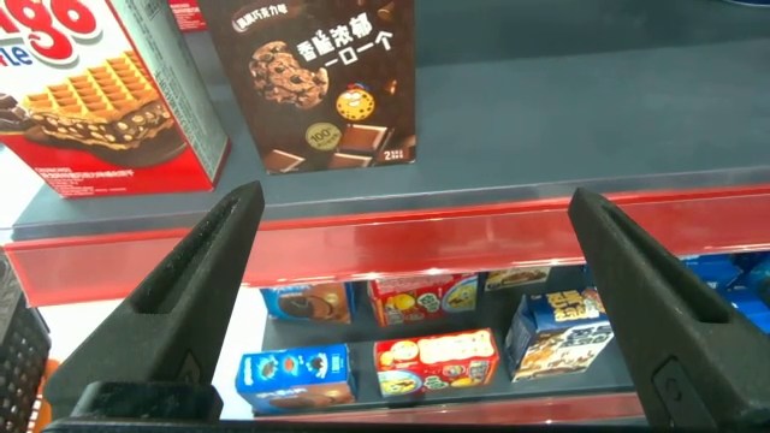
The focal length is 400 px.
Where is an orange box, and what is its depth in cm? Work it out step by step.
Position in the image: (431, 362)
Endpoints: (375, 370), (497, 354)
Size in the image = √((497 - 375)² + (370 - 354)²) = 123 px
True size ≈ 14.0 cm
Distance from the camera = focal length · true size / size in the image = 400 · 14.0 / 123 = 45.5 cm
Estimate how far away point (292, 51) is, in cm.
17.3
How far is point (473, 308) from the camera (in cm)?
55.1
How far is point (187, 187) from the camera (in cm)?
22.6
